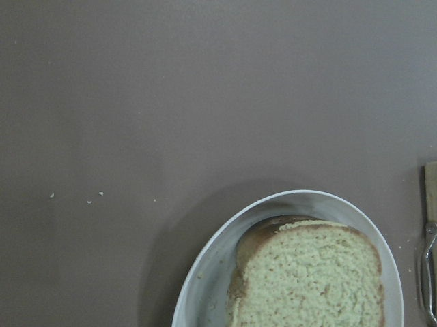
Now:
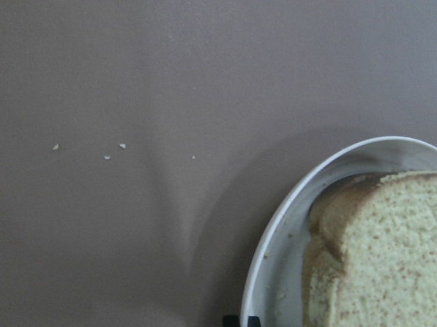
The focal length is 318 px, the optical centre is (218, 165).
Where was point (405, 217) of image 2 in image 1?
[295, 256]
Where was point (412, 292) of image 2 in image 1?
[298, 310]
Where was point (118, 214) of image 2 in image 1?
[94, 243]
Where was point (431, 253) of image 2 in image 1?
[315, 282]
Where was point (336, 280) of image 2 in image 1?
[238, 299]
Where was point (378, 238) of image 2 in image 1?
[273, 270]
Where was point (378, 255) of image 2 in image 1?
[272, 283]
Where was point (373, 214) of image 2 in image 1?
[270, 253]
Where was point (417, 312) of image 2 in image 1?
[301, 324]
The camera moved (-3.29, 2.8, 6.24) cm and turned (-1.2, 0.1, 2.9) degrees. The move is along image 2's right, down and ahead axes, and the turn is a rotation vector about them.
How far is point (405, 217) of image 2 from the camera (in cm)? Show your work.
Same point in image 1: (295, 256)
Lens distortion: small
With the camera's turn undone = (295, 256) rotated by (1.2, -0.1, -2.9) degrees = (298, 245)
Parallax in x = 298 - 405 = -107 px
Pixels from centre = 298 - 218 = 80 px
Depth = (focal length * move right - pixels from centre * move ahead) / parallax = (318 * (-3.29) - 80 * 6.24) / (-107) = (-1046.22 - 499.2) / (-107) = -1545.42 / (-107) = 14.4 cm
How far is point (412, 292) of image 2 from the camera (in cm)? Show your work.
Same point in image 1: (298, 310)
Lens distortion: small
With the camera's turn undone = (298, 310) rotated by (1.2, -0.1, -2.9) degrees = (304, 298)
Parallax in x = 304 - 412 = -108 px
Pixels from centre = 304 - 218 = 86 px
Depth = (focal length * move right - pixels from centre * move ahead) / parallax = (318 * (-3.29) - 86 * 6.24) / (-108) = (-1046.22 - 536.64) / (-108) = -1582.86 / (-108) = 14.7 cm
